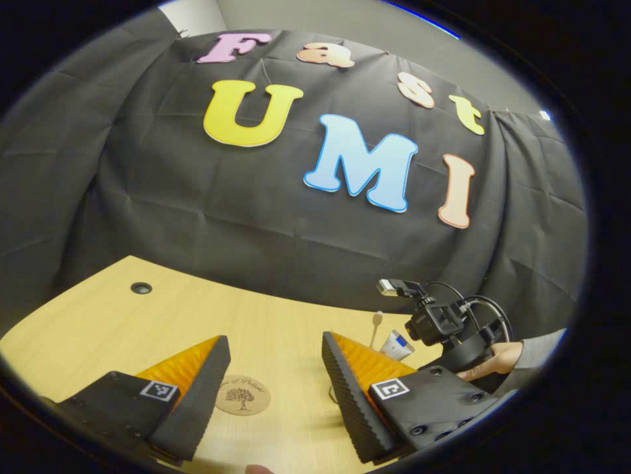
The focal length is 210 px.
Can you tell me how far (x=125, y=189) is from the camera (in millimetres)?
591

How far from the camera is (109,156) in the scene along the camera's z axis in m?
0.54

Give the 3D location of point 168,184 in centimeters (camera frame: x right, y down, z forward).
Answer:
(-55.1, -23.9, 63.9)

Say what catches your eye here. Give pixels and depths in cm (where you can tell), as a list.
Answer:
- desk (105, 322)
- round coaster (242, 395): 22.2 cm

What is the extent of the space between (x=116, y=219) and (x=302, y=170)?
2.719 ft

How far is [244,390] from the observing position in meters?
0.23

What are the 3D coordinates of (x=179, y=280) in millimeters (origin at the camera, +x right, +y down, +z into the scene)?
(-406, 150, 526)

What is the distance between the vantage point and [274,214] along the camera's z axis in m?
0.74

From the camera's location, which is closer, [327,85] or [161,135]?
[161,135]

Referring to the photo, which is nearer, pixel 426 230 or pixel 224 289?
pixel 224 289

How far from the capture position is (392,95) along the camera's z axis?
0.74 m

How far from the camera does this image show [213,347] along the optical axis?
108mm

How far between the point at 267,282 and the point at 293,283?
0.10 metres

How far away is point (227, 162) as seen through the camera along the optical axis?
2.252 ft

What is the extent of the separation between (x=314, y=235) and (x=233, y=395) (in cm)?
63.2

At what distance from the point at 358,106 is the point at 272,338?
0.99 metres

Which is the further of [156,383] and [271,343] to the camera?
[271,343]

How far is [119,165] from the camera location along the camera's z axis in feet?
1.84
